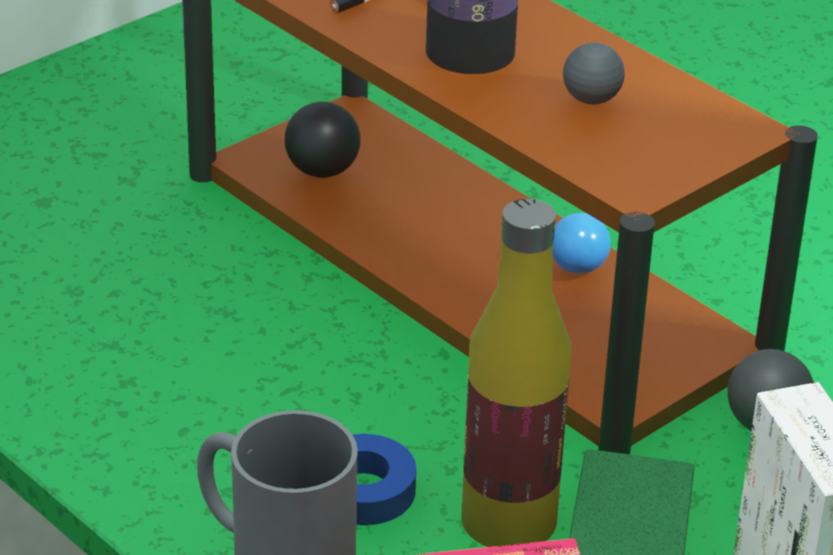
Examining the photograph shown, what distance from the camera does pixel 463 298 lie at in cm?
156.1

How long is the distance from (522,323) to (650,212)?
12.1 cm

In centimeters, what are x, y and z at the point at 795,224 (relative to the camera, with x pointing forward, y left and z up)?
(145.6, -24.6, 3.5)

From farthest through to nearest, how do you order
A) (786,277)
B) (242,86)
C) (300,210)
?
1. (242,86)
2. (300,210)
3. (786,277)

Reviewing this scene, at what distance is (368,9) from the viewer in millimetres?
1544

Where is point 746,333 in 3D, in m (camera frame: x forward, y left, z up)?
(1.537, -0.226, -0.038)

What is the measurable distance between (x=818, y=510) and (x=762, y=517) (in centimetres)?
7.8

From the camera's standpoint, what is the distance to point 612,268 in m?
1.595

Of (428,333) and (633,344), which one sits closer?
(633,344)

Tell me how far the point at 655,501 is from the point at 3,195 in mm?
583

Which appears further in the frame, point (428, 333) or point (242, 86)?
point (242, 86)

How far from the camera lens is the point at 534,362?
1295mm

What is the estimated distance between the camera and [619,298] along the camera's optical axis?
136.8 centimetres

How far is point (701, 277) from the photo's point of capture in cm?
161.6

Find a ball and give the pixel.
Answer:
(322,139)

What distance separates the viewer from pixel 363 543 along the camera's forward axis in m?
1.380

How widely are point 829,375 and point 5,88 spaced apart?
0.705 meters

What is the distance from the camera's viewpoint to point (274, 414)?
131.1 cm
